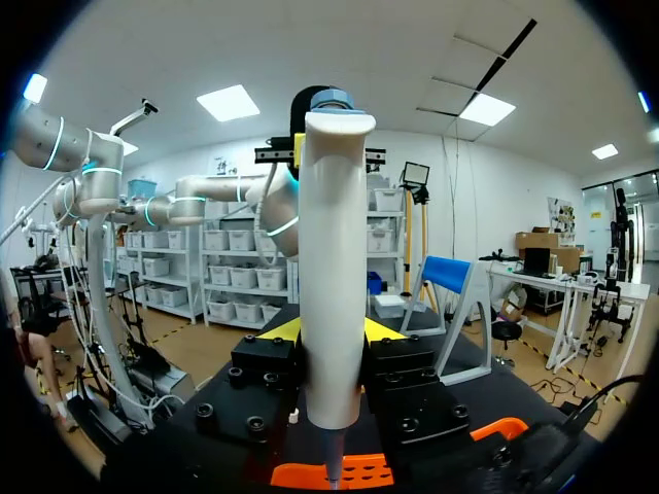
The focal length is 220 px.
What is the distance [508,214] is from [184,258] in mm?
5115

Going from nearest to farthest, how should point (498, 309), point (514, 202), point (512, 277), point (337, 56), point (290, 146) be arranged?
point (290, 146)
point (337, 56)
point (512, 277)
point (498, 309)
point (514, 202)

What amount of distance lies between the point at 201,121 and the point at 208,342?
273.2 cm

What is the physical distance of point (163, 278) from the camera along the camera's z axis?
7.790 feet

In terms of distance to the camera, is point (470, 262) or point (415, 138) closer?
point (470, 262)

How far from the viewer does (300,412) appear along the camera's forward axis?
302 mm

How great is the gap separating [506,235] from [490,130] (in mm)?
1602

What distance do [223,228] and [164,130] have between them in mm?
1820

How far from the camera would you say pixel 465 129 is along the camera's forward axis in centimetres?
236.3

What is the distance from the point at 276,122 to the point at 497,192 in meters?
3.424

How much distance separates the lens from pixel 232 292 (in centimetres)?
262.0

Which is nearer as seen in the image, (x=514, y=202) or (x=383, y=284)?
(x=383, y=284)

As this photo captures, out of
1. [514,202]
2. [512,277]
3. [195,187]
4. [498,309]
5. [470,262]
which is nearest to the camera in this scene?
[470,262]

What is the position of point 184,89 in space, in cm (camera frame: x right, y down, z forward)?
(-156.9, -159.2, 145.7)

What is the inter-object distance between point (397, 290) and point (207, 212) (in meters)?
2.379

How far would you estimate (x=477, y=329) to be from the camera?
207.6cm

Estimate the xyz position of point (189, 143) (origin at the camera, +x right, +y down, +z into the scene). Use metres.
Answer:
(-2.348, -1.577, 2.726)

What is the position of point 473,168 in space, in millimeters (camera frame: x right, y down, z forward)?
(2089, -1077, 2648)

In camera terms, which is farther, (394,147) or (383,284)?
(394,147)

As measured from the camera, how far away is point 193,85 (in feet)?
4.777

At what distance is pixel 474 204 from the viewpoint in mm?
2641

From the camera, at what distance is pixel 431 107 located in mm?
2021

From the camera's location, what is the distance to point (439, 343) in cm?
55.3
